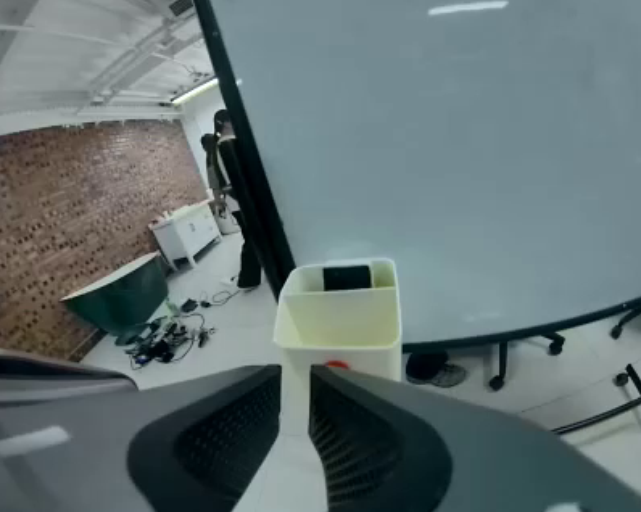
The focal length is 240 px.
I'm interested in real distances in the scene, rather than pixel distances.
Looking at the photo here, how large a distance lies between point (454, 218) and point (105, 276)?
327.3 centimetres

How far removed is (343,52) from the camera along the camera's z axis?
0.178 m

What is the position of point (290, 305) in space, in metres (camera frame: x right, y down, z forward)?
(-0.031, 0.051, 0.249)

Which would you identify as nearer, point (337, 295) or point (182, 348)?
point (337, 295)

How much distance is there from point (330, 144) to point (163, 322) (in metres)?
2.333

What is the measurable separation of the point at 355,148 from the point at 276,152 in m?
0.078

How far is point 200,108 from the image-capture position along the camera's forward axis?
333.2 cm

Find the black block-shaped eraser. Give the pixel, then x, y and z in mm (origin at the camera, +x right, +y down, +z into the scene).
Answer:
(348,274), at (31, 20, 269)

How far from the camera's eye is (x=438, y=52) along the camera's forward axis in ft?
0.535

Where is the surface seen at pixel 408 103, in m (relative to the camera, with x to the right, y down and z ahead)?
(0.080, -0.133, 0.190)

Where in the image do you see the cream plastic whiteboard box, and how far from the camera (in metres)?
(337, 322), 0.250 metres

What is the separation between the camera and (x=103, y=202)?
7.331ft

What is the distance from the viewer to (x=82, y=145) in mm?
1943

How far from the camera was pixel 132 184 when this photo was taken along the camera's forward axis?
264.4 centimetres

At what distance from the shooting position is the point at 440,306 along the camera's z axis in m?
0.278

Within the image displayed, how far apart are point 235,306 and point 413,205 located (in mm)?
2018

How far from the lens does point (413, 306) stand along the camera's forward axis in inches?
11.17

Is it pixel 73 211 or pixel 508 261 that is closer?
pixel 508 261

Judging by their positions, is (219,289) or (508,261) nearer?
(508,261)
